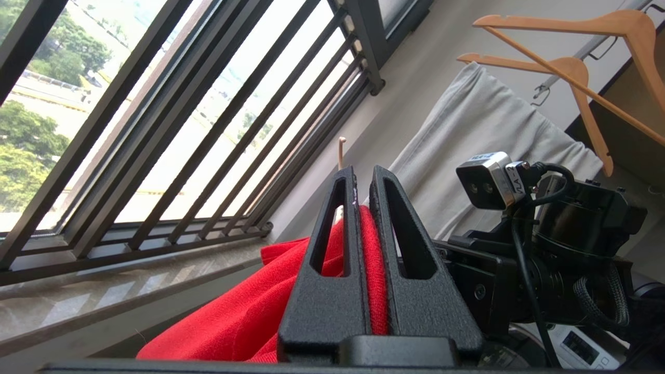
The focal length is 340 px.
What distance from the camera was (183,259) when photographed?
3.175 ft

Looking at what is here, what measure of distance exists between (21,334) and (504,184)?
713mm

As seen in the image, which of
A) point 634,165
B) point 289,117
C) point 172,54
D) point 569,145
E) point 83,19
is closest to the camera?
point 83,19

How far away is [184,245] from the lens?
94.2cm

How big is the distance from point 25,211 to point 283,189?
2.872ft

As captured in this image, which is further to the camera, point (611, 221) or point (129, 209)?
point (129, 209)

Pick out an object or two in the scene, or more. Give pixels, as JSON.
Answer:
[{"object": "rail", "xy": [592, 47]}]

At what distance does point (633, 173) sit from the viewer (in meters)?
1.726

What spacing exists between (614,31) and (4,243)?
1.060m

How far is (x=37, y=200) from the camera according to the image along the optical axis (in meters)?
0.506

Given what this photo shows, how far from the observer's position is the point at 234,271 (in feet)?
3.815

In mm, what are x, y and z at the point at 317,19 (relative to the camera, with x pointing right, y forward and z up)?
(-38, 808, 411)

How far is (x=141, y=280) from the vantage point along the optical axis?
31.14 inches

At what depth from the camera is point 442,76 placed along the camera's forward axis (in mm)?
1274

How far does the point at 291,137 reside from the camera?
3.638 feet

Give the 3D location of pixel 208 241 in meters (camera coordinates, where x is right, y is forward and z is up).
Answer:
(-0.388, 1.041, -0.157)

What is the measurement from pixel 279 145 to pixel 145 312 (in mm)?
599

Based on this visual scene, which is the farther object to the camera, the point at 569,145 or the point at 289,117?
the point at 289,117
